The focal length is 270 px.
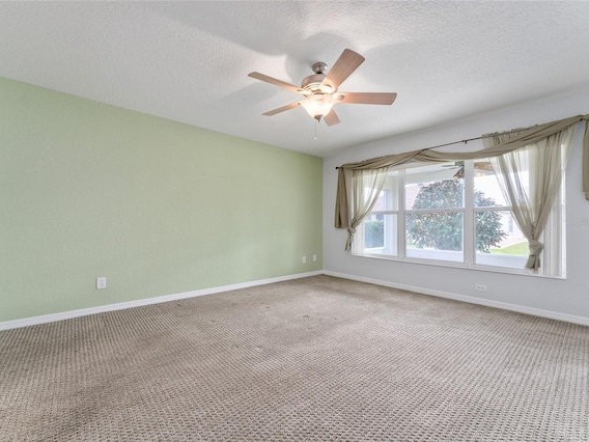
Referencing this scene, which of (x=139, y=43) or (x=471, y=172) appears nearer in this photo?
(x=139, y=43)

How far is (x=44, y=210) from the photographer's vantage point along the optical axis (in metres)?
2.78

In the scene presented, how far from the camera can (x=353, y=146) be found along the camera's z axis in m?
5.09

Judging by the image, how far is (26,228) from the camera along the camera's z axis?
2.68 meters

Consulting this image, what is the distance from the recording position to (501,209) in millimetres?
3521

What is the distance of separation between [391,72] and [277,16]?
1240 mm

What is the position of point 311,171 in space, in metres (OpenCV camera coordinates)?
(0.35, -1.03, 5.60)

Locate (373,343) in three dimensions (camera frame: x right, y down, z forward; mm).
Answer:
(708, 1103, 2437)

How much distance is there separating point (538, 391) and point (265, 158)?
14.1 ft

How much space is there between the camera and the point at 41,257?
276cm

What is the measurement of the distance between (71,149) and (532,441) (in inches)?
174

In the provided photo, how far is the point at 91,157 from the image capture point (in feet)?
10.1

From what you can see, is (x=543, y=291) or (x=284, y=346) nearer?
(x=284, y=346)

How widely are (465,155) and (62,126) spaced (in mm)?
4960

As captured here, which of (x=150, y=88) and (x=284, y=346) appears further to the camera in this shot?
(x=150, y=88)

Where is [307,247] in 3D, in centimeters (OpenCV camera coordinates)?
(26, 54, 549)

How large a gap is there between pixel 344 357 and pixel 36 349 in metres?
2.57

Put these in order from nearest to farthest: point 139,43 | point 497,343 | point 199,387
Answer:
point 199,387 → point 139,43 → point 497,343

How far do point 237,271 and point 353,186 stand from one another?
2.64m

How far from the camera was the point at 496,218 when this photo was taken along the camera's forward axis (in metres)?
3.61

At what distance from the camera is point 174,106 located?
10.6 feet

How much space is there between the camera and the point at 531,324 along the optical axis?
296 centimetres

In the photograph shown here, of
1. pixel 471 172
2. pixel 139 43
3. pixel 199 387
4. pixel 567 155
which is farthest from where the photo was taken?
pixel 471 172
